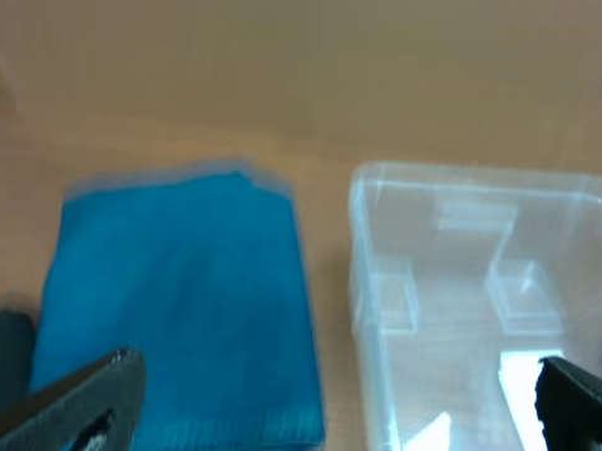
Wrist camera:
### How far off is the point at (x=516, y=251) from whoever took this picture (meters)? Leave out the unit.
0.44

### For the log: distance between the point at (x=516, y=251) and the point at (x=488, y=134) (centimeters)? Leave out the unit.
22

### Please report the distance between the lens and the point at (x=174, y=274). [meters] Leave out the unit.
0.39

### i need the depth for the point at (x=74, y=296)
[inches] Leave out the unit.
15

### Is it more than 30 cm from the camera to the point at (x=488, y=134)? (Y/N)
Y.

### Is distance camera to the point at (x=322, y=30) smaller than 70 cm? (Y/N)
Y.

